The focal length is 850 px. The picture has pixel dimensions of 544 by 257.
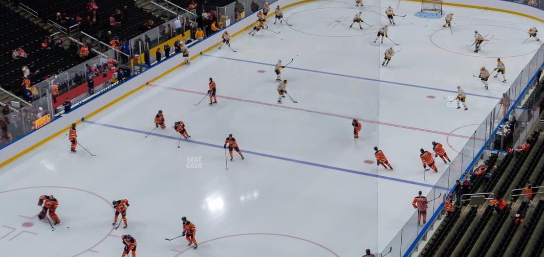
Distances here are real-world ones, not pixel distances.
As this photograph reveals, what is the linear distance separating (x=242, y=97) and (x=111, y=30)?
23.6 feet

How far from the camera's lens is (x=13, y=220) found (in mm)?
23398

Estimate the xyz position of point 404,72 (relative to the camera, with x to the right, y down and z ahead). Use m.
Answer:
(5.32, -2.26, 33.89)

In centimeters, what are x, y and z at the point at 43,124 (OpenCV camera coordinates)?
(-754, -14, 2862)

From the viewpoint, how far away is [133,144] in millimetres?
28246

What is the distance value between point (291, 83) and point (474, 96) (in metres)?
7.08

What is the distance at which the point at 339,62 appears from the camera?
35.5 meters

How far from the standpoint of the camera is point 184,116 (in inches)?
1204

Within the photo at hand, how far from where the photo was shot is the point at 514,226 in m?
20.2

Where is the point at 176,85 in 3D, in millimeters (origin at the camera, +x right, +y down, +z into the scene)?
(-3734, -1718, 33789)

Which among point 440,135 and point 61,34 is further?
point 61,34

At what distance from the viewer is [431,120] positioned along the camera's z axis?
2904cm

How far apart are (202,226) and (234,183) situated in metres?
2.74

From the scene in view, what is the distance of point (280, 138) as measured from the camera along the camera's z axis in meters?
28.3

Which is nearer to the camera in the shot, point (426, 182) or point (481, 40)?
point (426, 182)

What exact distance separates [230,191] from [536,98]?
10.6 metres

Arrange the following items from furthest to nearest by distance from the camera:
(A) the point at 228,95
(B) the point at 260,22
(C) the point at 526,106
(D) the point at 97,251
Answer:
(B) the point at 260,22
(A) the point at 228,95
(C) the point at 526,106
(D) the point at 97,251

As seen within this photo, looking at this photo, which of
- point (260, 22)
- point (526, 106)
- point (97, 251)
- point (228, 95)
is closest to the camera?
point (97, 251)

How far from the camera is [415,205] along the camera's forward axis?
21864 millimetres

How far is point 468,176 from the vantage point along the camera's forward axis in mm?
23606

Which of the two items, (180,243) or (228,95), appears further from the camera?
(228,95)

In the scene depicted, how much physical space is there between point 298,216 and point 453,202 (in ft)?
13.6

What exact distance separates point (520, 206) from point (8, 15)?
22111 mm
